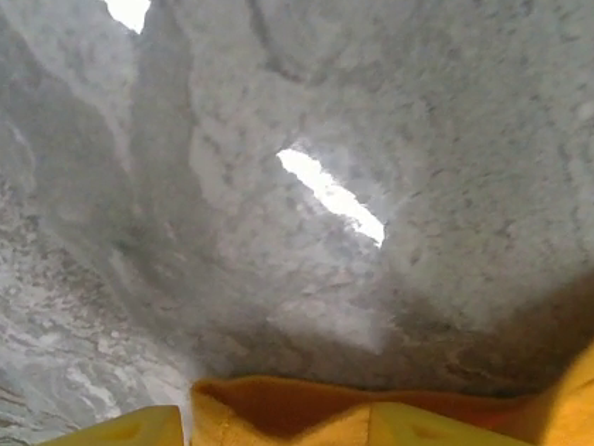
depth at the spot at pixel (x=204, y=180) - 0.074 m
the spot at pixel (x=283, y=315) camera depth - 0.090 m
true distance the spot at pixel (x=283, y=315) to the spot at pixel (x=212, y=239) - 0.018 m
